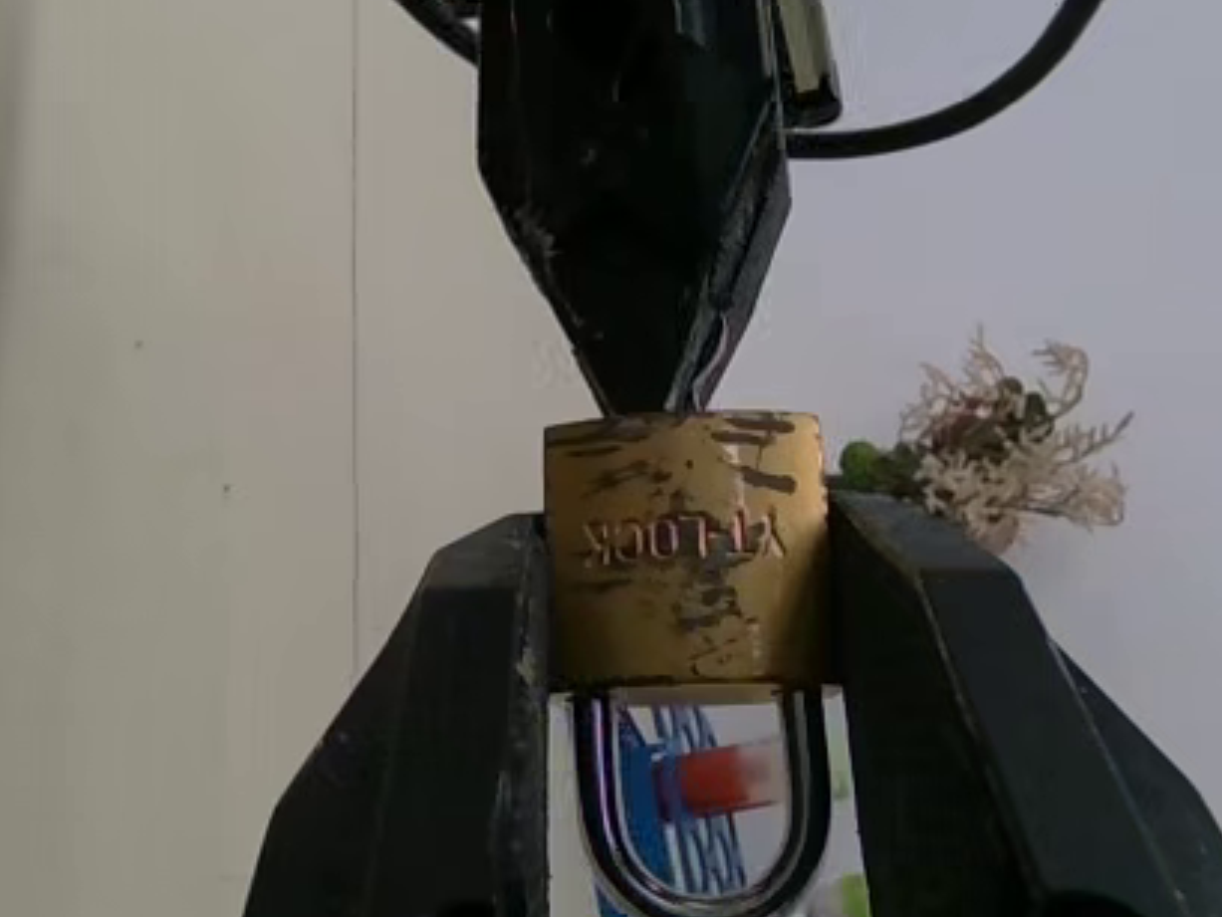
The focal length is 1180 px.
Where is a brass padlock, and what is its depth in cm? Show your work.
Location: (685, 548)
Edge pixels: (551, 549), (826, 549)
Size in pixels = 826 − 551 = 275 px
Physical size ≈ 2.2 cm
Distance = focal length × physical size ÷ size in pixels = 1180 × 2.2 ÷ 275 = 9.4 cm
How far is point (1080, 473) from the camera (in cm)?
76.2
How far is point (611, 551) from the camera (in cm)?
9.5
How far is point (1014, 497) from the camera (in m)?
0.696
